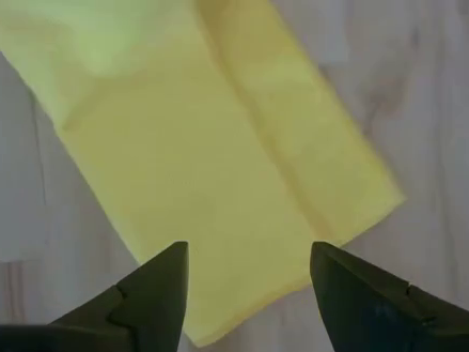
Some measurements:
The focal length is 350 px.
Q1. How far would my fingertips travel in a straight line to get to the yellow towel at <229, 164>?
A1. 0.126 meters

